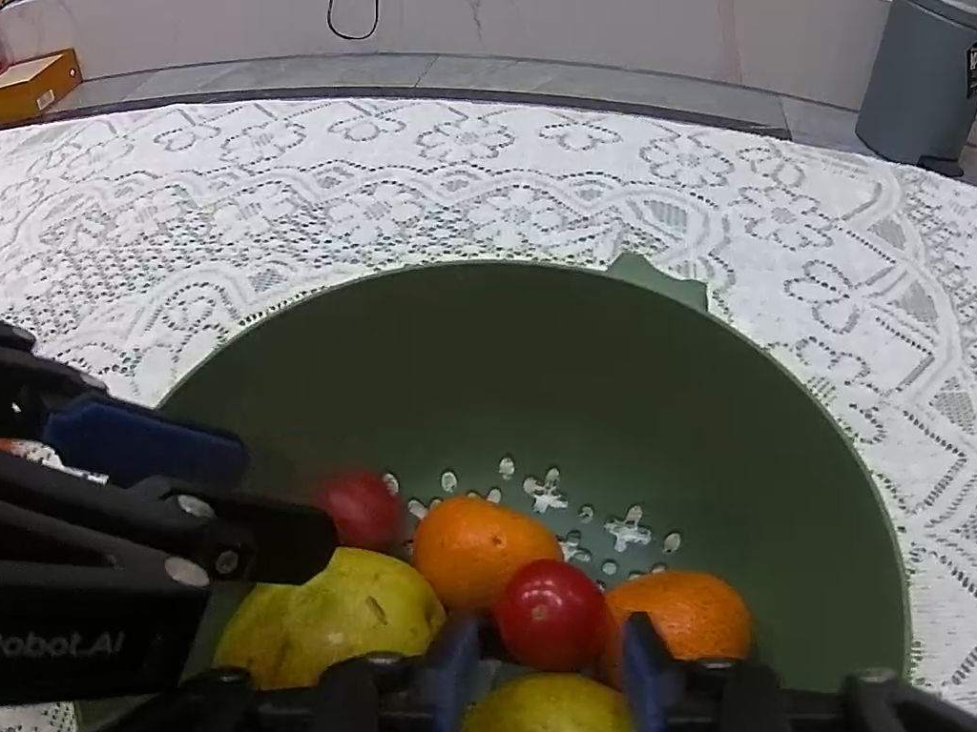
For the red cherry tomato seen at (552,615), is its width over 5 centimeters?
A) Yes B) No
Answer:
B
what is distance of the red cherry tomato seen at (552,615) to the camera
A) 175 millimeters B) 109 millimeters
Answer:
A
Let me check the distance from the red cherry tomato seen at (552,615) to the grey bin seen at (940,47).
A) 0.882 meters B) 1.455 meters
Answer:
B
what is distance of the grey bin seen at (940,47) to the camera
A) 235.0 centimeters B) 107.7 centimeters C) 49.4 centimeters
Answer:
B
